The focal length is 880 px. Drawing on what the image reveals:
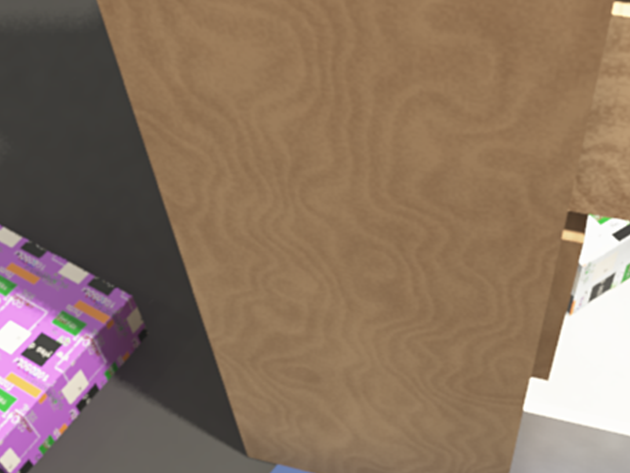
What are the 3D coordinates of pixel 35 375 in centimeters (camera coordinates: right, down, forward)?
(-21.5, 10.8, 69.6)

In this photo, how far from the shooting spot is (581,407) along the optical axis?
680 millimetres

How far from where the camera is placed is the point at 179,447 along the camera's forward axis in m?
0.713

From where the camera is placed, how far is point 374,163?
386 millimetres

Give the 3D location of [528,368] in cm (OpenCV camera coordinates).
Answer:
(11.7, 7.2, 47.5)

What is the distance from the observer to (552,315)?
47.1cm

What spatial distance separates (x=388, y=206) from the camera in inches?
15.96

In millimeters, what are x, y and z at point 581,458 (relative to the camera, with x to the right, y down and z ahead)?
(181, 151, 591)

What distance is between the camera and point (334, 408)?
0.587 metres

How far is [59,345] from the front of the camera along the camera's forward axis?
71.1 cm

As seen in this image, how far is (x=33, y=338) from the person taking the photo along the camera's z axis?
28.25 inches

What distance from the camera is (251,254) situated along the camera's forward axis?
0.472 meters
